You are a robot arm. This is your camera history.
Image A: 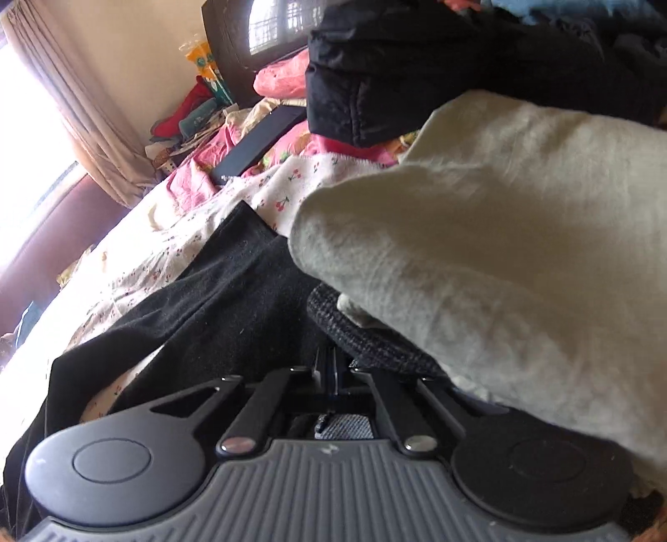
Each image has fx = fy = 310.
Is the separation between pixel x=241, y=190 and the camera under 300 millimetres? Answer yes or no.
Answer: No
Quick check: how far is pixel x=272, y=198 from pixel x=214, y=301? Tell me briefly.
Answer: Around 158 millimetres.
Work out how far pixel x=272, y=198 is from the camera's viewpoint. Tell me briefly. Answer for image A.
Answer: Approximately 341 millimetres.
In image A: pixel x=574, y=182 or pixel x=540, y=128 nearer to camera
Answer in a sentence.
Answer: That would be pixel x=574, y=182.
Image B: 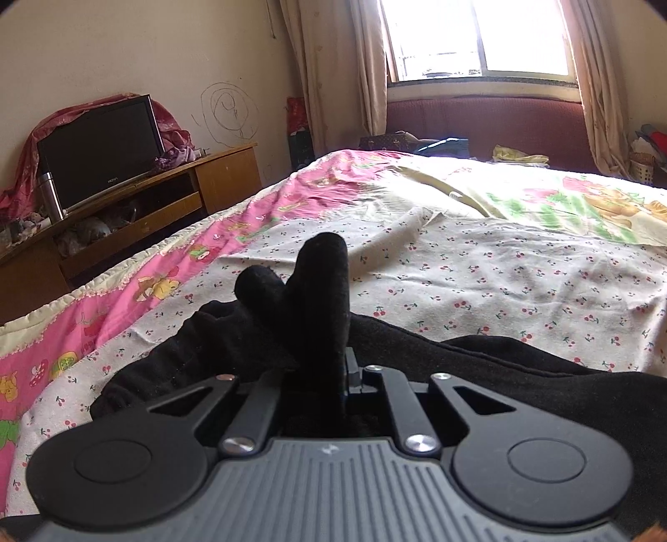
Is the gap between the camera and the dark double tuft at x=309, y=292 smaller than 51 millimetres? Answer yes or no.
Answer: No
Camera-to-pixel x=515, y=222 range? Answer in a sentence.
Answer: It's about 431 millimetres away.
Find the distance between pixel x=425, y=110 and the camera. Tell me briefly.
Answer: Estimated at 1753 millimetres.
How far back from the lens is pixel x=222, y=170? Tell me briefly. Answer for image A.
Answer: Estimated at 591 millimetres.
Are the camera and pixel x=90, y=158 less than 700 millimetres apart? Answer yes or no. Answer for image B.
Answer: No
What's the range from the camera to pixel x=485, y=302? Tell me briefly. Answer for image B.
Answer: Somewhere near 302 millimetres.
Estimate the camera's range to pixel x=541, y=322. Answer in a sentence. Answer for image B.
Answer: That's 263 millimetres.
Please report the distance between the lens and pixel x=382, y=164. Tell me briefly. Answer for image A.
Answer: About 275 millimetres.
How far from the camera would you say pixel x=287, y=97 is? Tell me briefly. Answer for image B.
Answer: Close to 2142 millimetres.
